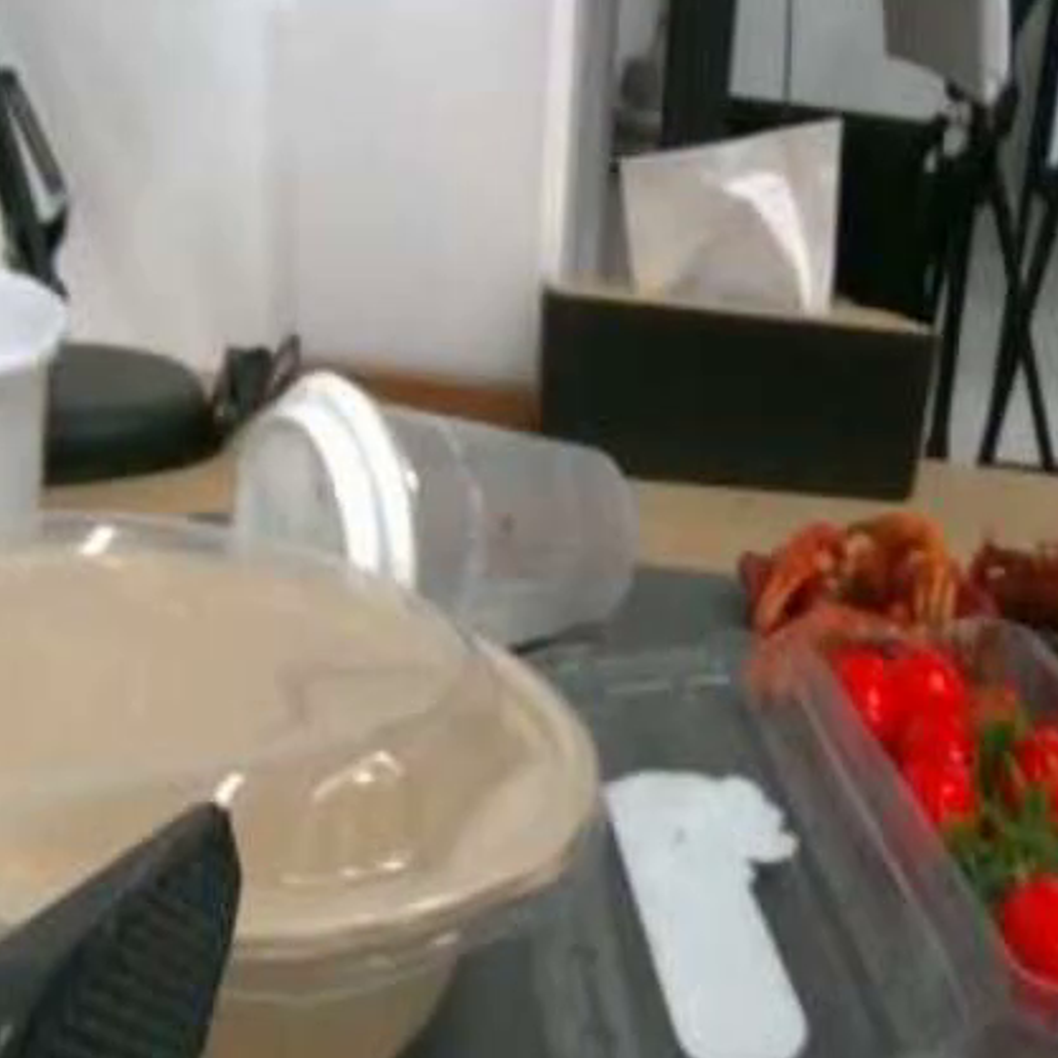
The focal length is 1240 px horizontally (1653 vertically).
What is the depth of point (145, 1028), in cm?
10.0
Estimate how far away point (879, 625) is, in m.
0.478
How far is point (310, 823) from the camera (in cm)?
23.8
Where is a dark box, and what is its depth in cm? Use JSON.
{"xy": [693, 391], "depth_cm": 69.9}
